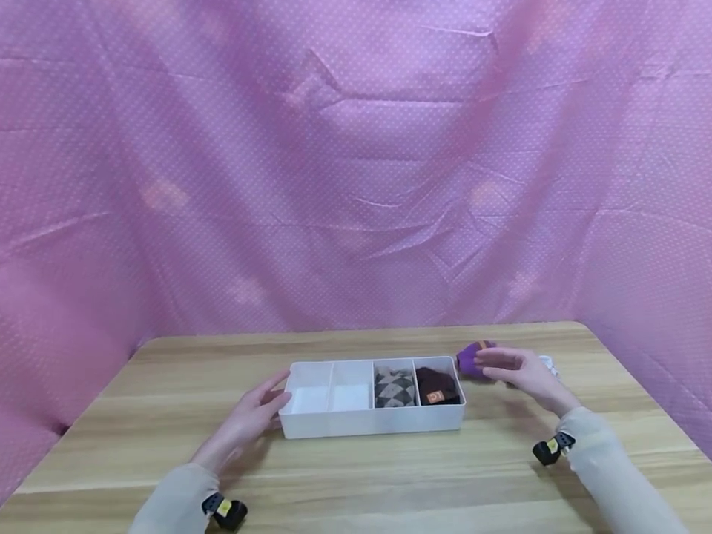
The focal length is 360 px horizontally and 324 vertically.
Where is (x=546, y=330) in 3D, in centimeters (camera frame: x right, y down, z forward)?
(45.2, 16.8, 79.8)

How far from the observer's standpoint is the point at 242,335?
83.5 cm

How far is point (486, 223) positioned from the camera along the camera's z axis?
2.276 feet

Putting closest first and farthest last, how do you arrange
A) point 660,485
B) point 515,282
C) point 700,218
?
point 660,485
point 700,218
point 515,282

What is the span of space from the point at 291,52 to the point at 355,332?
23.40 inches

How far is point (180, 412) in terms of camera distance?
2.096 feet

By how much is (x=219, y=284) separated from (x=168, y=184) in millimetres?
236

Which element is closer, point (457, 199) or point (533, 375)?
point (533, 375)

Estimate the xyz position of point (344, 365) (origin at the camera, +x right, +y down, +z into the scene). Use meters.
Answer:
(-0.018, 0.194, 0.639)

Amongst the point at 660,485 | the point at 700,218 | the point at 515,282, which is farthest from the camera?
the point at 515,282

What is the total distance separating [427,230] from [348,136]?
246 millimetres

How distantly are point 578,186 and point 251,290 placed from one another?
713 mm

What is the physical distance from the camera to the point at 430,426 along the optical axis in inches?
22.08

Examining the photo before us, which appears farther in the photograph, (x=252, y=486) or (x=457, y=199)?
(x=457, y=199)

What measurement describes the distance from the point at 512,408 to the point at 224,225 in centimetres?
65.0

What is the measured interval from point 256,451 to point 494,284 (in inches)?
22.71

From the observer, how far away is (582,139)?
0.61 m

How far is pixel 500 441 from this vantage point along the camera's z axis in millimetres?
544

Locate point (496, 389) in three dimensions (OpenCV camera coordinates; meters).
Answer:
(0.262, 0.254, 0.636)

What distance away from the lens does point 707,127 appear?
20.34 inches

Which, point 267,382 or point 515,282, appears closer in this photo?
point 267,382

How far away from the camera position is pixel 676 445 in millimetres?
500

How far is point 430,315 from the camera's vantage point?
0.81 metres
